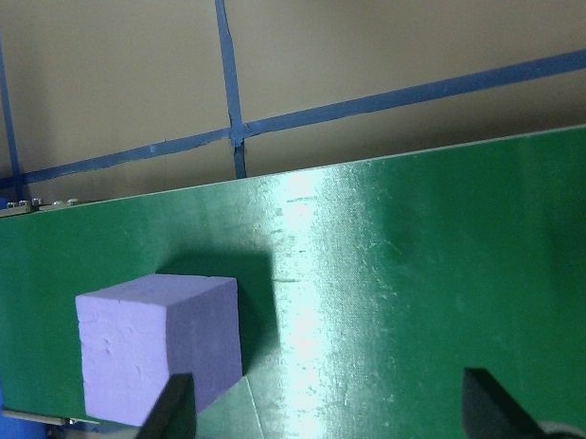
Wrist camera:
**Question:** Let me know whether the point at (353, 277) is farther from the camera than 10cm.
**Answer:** yes

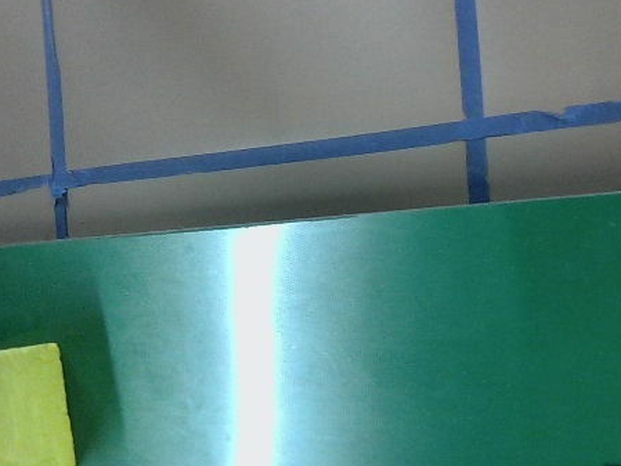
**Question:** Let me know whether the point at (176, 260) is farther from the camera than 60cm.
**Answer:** no

